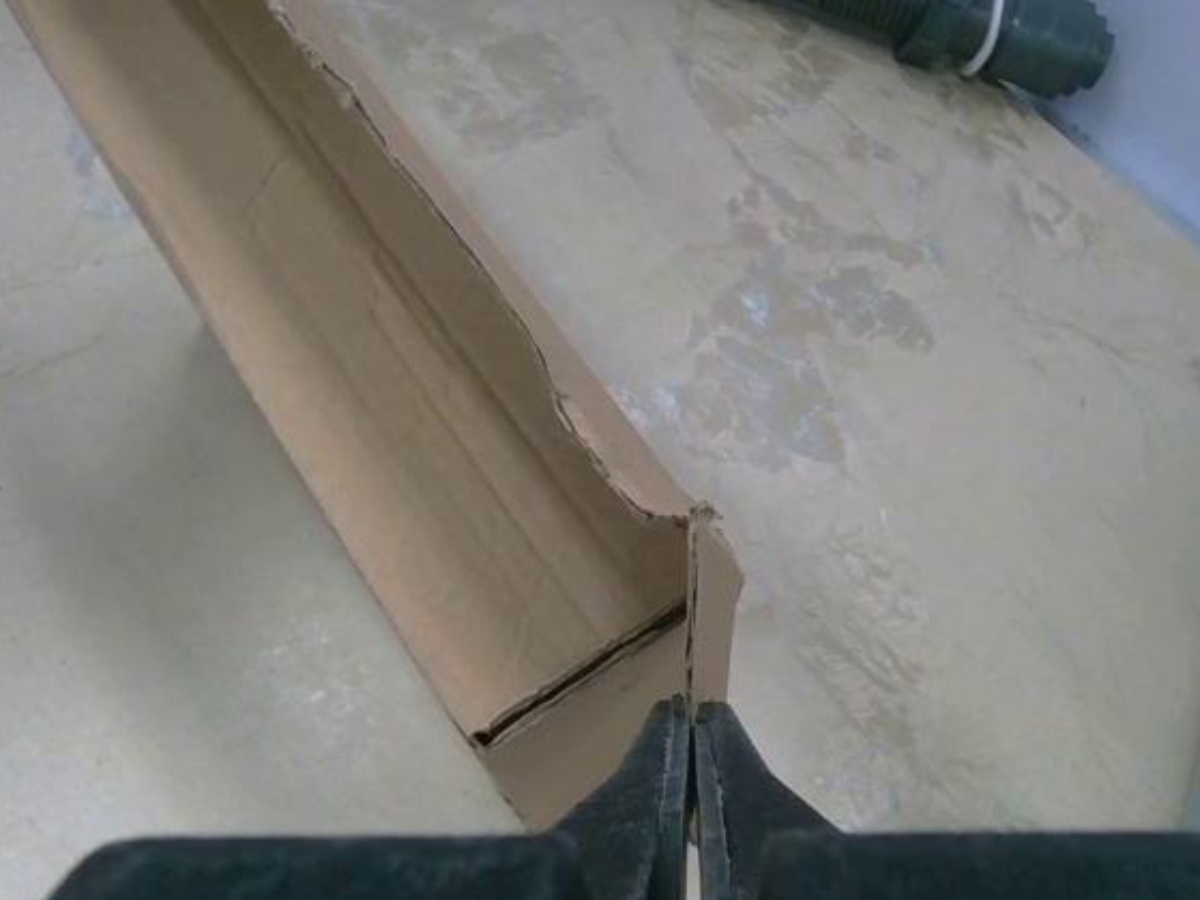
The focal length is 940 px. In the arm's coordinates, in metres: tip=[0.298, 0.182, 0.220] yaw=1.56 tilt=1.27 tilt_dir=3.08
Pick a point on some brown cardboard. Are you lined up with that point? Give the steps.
Brown cardboard: pixel (539, 553)
Where the gripper would land, going straight down: (606, 851)
Gap right in the image ≈ -0.026 m
Gap up in the image ≈ 0.033 m
Image right, in the arm's axes = (cos(yaw), sin(yaw)) = (cos(1.56), sin(1.56)) = (0.011, 1.000)
Image up, in the arm's axes = (-sin(yaw), cos(yaw)) = (-1.000, 0.011)
Move = gap right · image right + gap up · image up = -0.026 · (0.011, 1.000) + 0.033 · (-1.000, 0.011) = (-0.033, -0.026) m
Target = tip + move = (0.298, 0.182) + (-0.033, -0.026) = (0.265, 0.156) m
Length of the move = √((-0.033)² + (-0.026)²) = 0.042 m
Lined up (within 0.02 m)? 0.042 ≥ 0.02, so no
